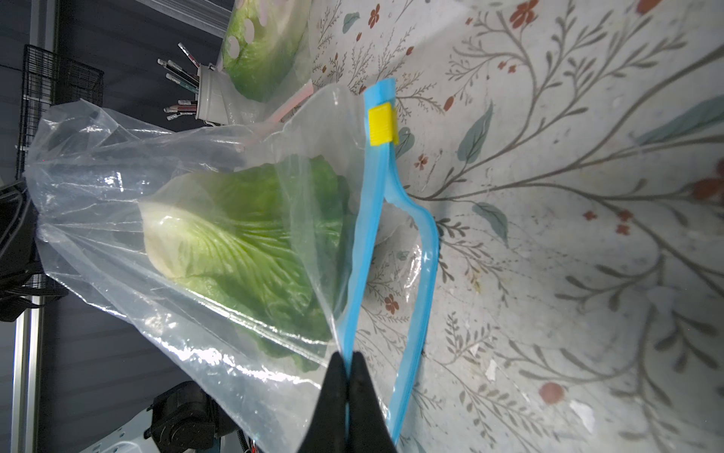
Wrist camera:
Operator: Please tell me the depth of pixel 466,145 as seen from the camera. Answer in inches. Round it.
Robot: It's roughly 6 in from the lens.
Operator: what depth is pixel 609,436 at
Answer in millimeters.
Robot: Roughly 98 mm.
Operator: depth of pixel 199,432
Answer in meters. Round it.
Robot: I'd estimate 0.38 m.
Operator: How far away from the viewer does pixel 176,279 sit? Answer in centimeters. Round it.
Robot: 13 cm or so.
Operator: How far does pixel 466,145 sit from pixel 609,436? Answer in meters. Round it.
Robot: Approximately 0.13 m.
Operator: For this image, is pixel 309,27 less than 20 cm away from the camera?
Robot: No.
